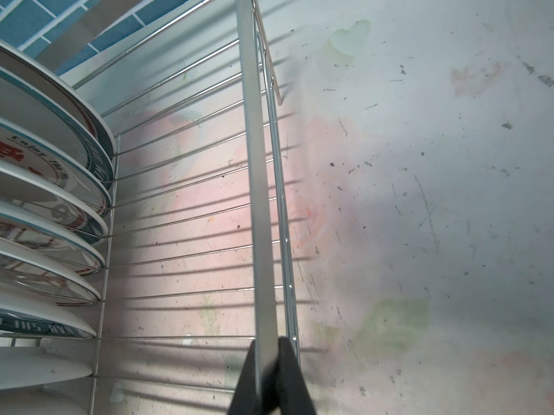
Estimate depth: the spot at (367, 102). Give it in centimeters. From the viewpoint of this photo, the spot at (367, 102) is 19.3 centimeters away.
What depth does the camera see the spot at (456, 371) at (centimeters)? The spot at (456, 371) sits 13.4 centimeters from the camera.
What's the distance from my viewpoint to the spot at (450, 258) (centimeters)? The camera is separated from the spot at (450, 258) by 14.8 centimeters.
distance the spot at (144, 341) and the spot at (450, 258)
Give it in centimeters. A string stretched from the spot at (144, 341) to the spot at (450, 258) would measure 26.4 centimeters.
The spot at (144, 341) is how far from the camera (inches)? From where the picture was taken, the spot at (144, 341) is about 8.6 inches away.
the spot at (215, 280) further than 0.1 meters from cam Yes
